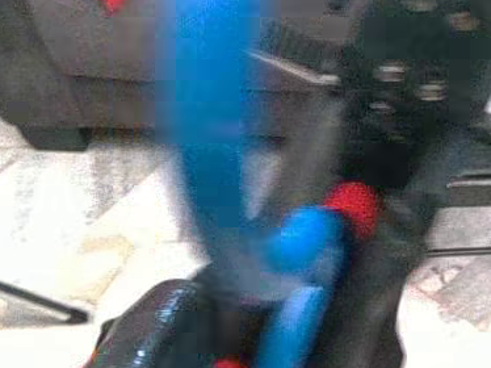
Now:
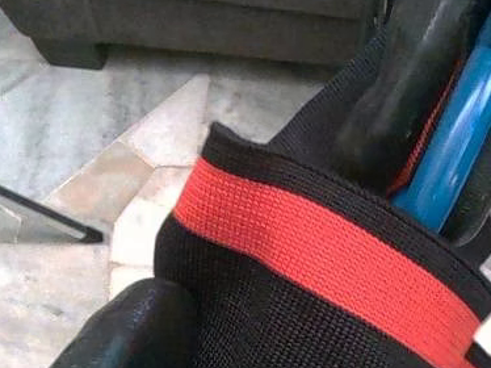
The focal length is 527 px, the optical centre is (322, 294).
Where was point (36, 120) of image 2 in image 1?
[20, 204]
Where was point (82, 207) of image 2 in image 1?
[66, 288]
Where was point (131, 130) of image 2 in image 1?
[114, 209]
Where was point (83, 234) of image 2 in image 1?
[68, 315]
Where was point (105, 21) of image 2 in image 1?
[86, 107]
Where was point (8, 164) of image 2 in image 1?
out of view
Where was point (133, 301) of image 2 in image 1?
on the gripper
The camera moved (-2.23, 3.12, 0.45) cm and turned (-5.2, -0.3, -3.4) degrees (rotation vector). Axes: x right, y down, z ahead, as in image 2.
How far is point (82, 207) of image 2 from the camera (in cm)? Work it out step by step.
Same point in image 1: (66, 288)
Lens distortion: small
With the camera's turn undone = (66, 288) rotated by (5.2, 0.3, 3.4) degrees = (70, 225)
Parallax in y = 225 - 207 = 18 px
Pixels from centre = 225 - 294 = -69 px
Depth = (focal length · move down - pixels from centre · move ahead) / parallax = (527 · 3.12 - (-69) · 0.45) / 18 = (1644.24 - (-31.05)) / 18 = 1675.29 / 18 = 93.1 cm
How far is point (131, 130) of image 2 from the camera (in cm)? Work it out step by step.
Same point in image 1: (114, 209)
Lens distortion: small
With the camera's turn undone = (114, 209) rotated by (5.2, 0.3, 3.4) degrees = (120, 147)
Parallax in y = 147 - 130 = 17 px
Pixels from centre = 147 - 294 = -147 px
Depth = (focal length · move down - pixels from centre · move ahead) / parallax = (527 · 3.12 - (-147) · 0.45) / 17 = (1644.24 - (-66.15)) / 17 = 1710.39 / 17 = 100.6 cm
